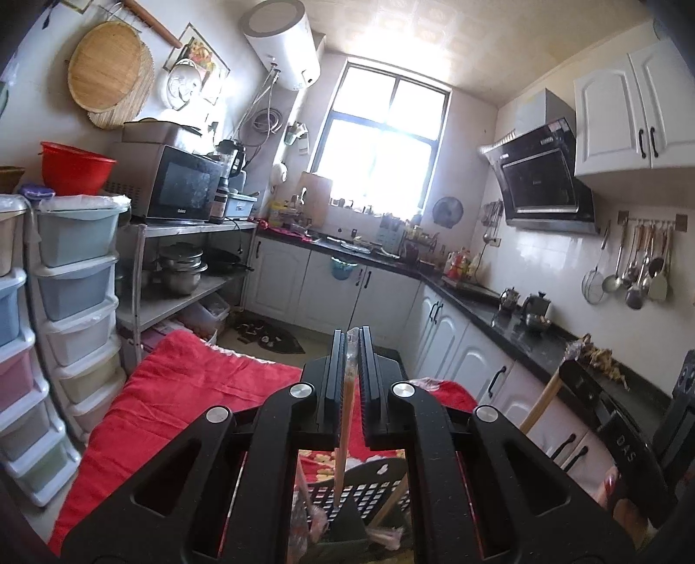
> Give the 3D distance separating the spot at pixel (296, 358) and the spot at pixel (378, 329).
0.66 metres
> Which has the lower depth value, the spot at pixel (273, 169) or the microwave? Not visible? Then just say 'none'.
The microwave is closest.
